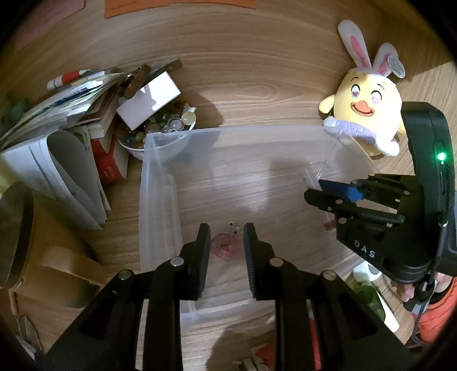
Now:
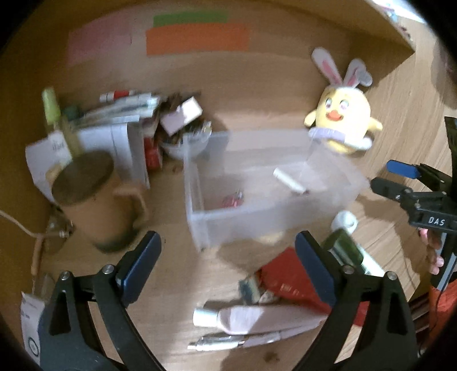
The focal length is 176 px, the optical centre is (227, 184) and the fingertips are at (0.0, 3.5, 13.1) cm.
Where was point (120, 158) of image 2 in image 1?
[53, 185]
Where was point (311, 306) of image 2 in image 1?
out of view
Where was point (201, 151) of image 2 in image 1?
[178, 152]
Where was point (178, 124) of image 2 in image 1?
[143, 113]
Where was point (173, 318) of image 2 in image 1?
out of view
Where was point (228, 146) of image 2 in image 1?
[219, 142]
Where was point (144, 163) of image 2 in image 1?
[97, 177]
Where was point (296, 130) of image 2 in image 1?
[315, 126]
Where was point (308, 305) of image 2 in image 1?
out of view
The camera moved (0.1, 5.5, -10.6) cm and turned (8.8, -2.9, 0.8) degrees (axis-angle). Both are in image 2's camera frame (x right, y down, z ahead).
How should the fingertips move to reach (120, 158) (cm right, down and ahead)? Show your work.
Match in image 1: (53, 185)
Lens distortion: too large to triangulate
Depth ≈ 21.0 cm
Right of the camera ≈ -15.0 cm
Down from the camera ≈ -3.6 cm
From the fingertips = (right, down, depth) − fingertips = (-15.0, -3.6, 21.0) − (0.0, 3.5, 13.1) = (-15.0, -7.1, 7.9) cm
If I closed now, would that point be between the fingertips? no
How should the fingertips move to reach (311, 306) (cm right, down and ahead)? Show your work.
Match in image 1: out of view, so can't triangulate
Depth ≈ 12.4 cm
Right of the camera ≈ 8.0 cm
Down from the camera ≈ 11.7 cm
From the fingertips = (right, down, depth) − fingertips = (8.0, 11.7, 12.4) − (0.0, 3.5, 13.1) = (8.0, 8.2, -0.7) cm
If I closed now, would that point be between the fingertips? no
